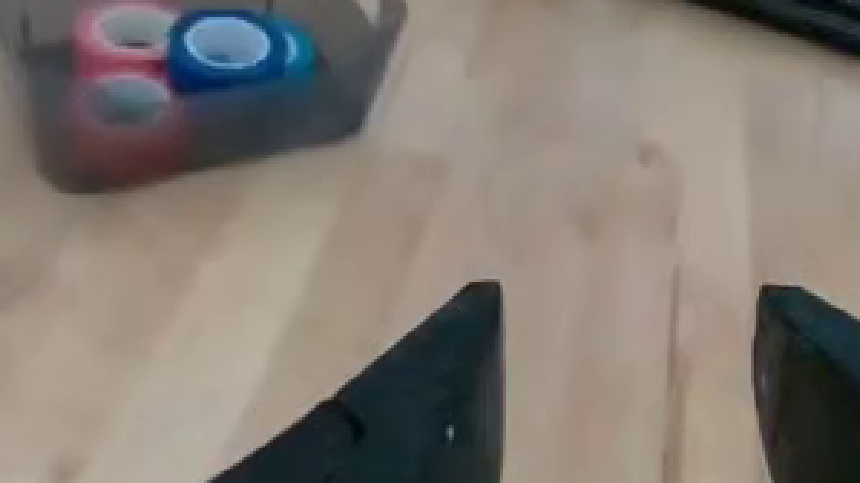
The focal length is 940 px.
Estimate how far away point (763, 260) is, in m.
0.56
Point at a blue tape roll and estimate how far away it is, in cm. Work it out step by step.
Pixel: (225, 53)
Opposite edges: (168, 53), (286, 53)
Size in the image = 286 - 168 = 118 px
Physical size ≈ 5.9 cm
Distance from the camera = focal length * physical size / size in the image = 940 * 5.9 / 118 = 47.0 cm
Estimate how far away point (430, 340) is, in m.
0.09
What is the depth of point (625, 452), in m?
0.43
